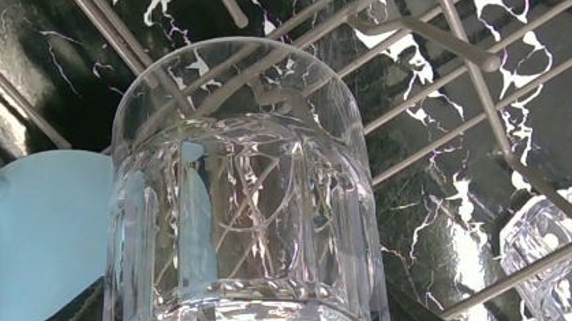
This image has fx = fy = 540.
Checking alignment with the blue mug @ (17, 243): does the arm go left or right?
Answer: left
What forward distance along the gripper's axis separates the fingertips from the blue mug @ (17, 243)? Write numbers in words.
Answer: two centimetres
